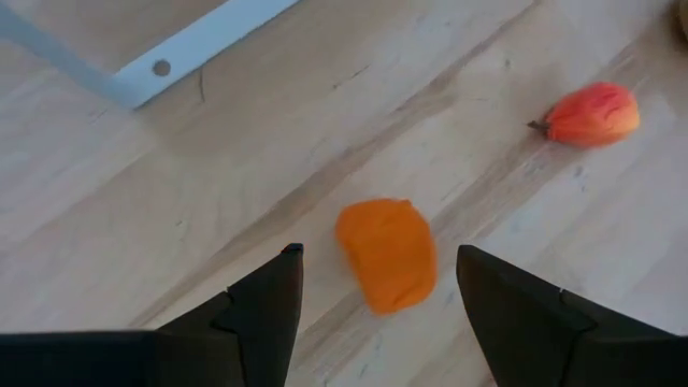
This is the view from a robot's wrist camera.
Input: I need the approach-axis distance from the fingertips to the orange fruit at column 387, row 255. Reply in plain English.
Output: The forward distance from the fingertips along the tool axis to the orange fruit at column 387, row 255 is 0.008 m.
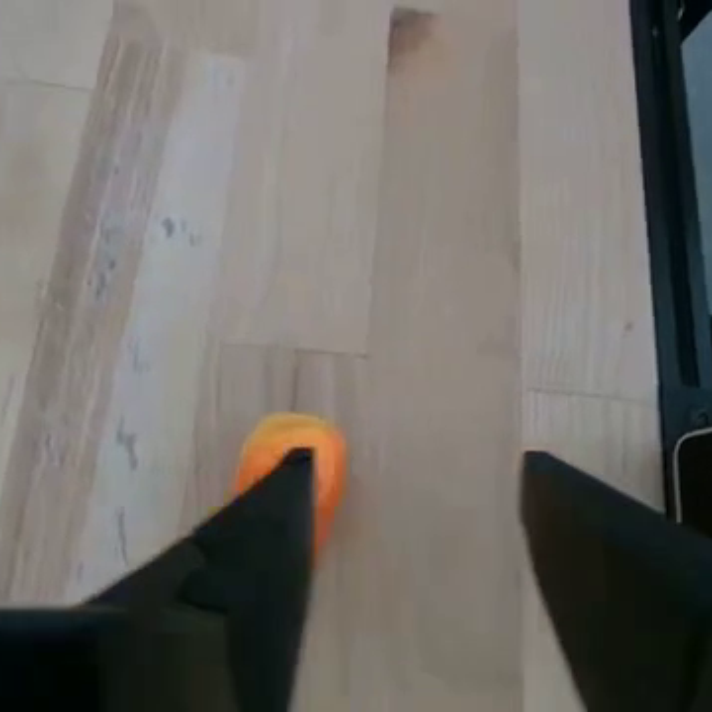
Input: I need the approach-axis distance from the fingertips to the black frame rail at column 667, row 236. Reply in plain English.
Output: The forward distance from the fingertips along the tool axis to the black frame rail at column 667, row 236 is 0.116 m.
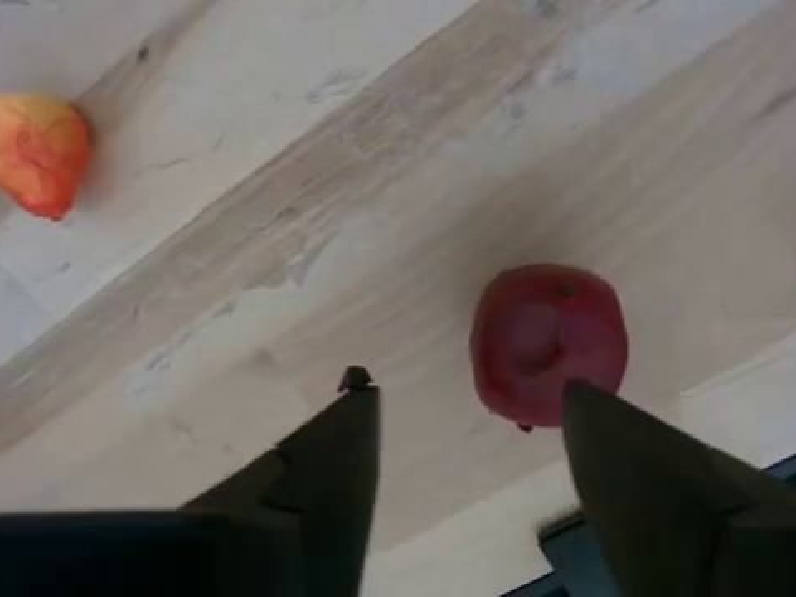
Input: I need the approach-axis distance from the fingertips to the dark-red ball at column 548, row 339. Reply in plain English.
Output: The forward distance from the fingertips along the tool axis to the dark-red ball at column 548, row 339 is 0.026 m.
